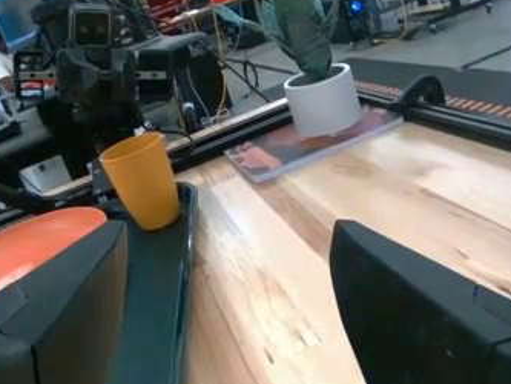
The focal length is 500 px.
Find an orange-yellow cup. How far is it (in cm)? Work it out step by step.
Position in the image: (135, 162)
Edges: (116, 191), (172, 175)
Span in pixels = sqrt((172 - 116)**2 + (191 - 175)**2) = 58 px
Physical span ~ 6.9 cm
Depth = focal length * physical span / span in pixels = 500 * 6.9 / 58 = 59.5 cm
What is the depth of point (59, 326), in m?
0.068
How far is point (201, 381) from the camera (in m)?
0.353
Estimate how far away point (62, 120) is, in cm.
119.1
